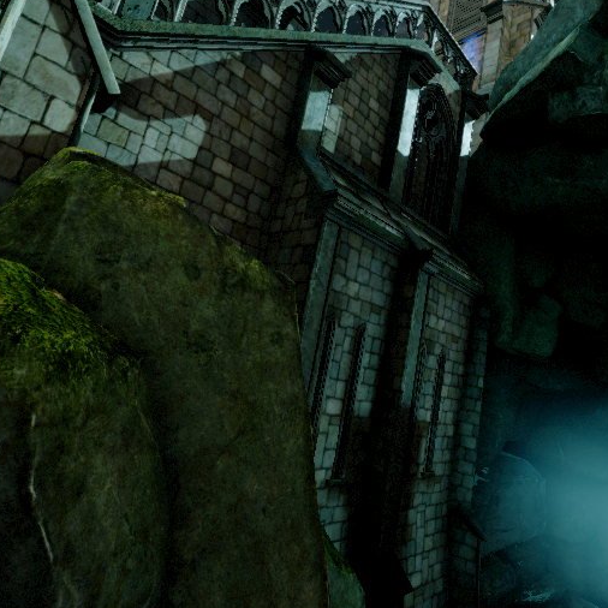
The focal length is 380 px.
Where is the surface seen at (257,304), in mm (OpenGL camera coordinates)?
(-323, 7, -2656)

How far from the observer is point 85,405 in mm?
1452

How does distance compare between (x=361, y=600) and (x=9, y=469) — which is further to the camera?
(x=361, y=600)

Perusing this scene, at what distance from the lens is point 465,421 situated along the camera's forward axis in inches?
438

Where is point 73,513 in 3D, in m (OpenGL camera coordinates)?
(-0.75, -0.67, -1.29)

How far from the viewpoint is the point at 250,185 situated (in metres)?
7.28

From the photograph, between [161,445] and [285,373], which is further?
[285,373]

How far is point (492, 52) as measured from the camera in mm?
16498

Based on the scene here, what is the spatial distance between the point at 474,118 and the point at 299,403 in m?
13.4

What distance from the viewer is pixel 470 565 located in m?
10.6

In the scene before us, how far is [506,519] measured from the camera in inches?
583

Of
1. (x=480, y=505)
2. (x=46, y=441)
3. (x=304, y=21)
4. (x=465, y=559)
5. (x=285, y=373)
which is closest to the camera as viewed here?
(x=46, y=441)

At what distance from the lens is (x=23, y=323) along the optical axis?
135cm

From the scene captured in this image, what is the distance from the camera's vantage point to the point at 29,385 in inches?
49.1

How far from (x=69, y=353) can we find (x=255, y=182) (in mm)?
6447

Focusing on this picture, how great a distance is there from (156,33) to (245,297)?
221 inches

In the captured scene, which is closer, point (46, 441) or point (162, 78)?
point (46, 441)

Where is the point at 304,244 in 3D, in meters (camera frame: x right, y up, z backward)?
(0.00, 1.06, -6.60)

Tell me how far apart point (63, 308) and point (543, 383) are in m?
13.7

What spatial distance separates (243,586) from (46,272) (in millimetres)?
1801

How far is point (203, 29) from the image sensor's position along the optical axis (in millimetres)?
6219

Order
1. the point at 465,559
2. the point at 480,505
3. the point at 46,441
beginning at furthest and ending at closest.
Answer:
1. the point at 480,505
2. the point at 465,559
3. the point at 46,441

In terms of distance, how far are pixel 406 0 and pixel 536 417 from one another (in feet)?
46.3
